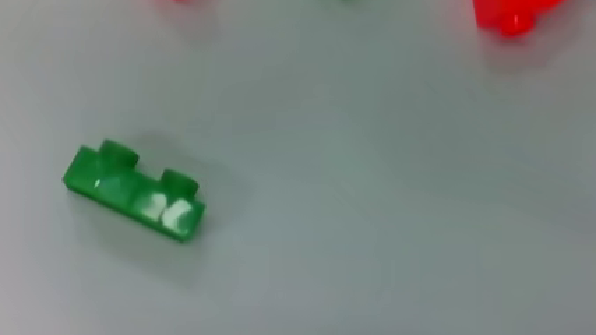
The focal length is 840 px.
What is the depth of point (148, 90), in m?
0.21
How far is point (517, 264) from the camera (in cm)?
22.3
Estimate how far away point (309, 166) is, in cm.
21.6
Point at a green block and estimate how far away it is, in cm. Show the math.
Pixel: (136, 191)
Edge pixels: (74, 157), (201, 217)
Apparent size = sqrt((201 - 74)^2 + (217 - 157)^2) = 140 px
Physical size ≈ 3.2 cm
Depth = focal length * physical size / apparent size = 840 * 3.2 / 140 = 19.2 cm
